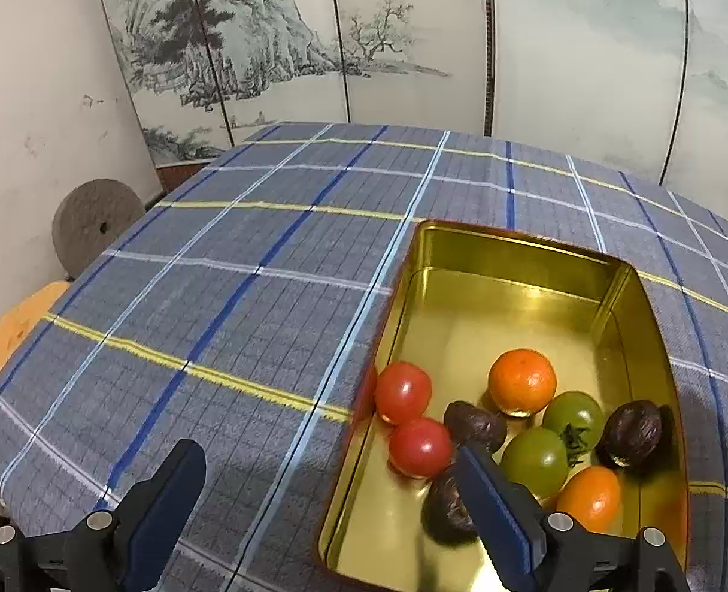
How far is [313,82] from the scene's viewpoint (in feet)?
3.491

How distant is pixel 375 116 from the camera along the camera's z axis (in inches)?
41.20

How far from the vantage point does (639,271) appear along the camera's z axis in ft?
0.980

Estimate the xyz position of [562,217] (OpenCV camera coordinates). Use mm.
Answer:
(224, -94, 367)

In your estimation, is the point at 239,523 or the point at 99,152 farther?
the point at 99,152

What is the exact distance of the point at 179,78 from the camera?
1.132 metres

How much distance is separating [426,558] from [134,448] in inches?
7.45

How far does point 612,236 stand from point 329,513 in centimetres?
39.9

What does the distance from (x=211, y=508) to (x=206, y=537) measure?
0.017 meters

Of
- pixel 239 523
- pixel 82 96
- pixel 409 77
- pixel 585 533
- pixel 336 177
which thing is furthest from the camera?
pixel 82 96

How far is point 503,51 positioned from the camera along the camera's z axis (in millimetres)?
679

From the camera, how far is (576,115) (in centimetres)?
71.3

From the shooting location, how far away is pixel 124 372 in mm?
234

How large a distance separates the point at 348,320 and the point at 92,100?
1.677m

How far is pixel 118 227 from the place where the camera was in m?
1.316

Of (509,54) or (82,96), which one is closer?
(509,54)

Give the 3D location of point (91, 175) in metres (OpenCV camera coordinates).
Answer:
(-1.141, -0.567, 1.204)

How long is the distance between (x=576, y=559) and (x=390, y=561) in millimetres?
120

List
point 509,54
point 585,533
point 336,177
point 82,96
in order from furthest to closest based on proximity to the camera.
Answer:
point 82,96 > point 509,54 > point 336,177 > point 585,533

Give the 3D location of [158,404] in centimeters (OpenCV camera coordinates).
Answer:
(-14.0, 7.1, 21.4)

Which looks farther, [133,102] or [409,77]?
[133,102]

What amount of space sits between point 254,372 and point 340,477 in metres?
0.118

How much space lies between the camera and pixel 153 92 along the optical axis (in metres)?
1.192
